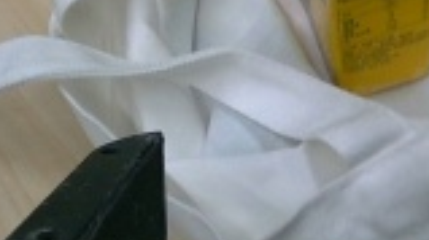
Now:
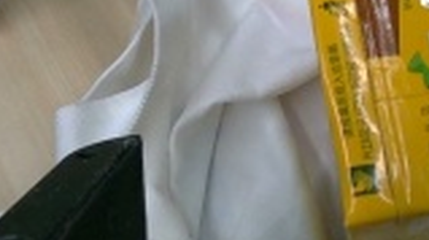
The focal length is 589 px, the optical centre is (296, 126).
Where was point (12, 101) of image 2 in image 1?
[0, 12]
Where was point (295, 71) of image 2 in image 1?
out of view
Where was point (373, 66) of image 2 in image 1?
out of view
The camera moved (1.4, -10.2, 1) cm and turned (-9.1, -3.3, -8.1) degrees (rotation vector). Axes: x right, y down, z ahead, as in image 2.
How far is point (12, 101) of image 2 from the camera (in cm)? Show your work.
In image 1: (0, 12)
Lens distortion: small
Without the rotation = (0, 12) rotated by (9.1, 3.3, 8.1) degrees = (54, -124)
Disparity in y = -124 − 101 = -225 px
Pixels from centre = -124 − 126 = -250 px
Depth = (focal length × move down − pixels from centre × move ahead) ÷ disparity = (589 × (-10.2) − (-250) × 1) ÷ (-225) = (-6007.8 − (-250)) ÷ (-225) = -5757.8 ÷ (-225) = 25.6 cm
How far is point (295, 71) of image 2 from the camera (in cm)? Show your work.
In image 1: out of view, so can't triangulate
Depth by eye ≈ 22.5 cm
